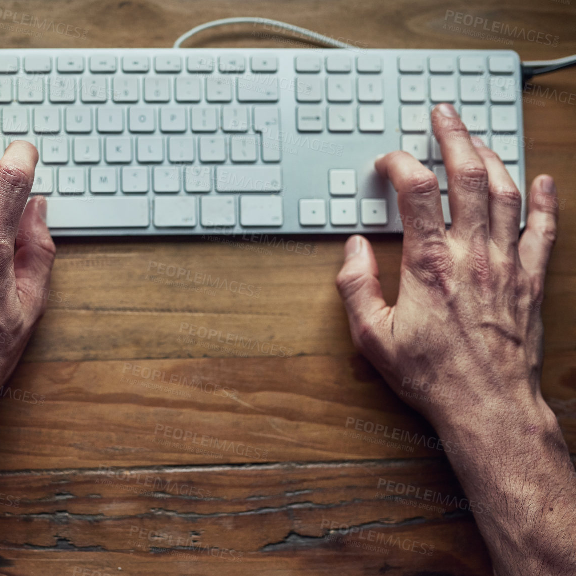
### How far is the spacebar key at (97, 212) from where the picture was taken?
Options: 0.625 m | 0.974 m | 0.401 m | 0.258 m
0.401 m

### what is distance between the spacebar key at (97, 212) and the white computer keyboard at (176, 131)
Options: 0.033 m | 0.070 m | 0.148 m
0.070 m

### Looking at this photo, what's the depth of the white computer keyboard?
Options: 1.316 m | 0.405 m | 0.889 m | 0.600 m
0.405 m

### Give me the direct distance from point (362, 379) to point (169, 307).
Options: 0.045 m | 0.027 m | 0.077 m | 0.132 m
0.132 m

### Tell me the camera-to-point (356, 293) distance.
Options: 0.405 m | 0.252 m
0.405 m

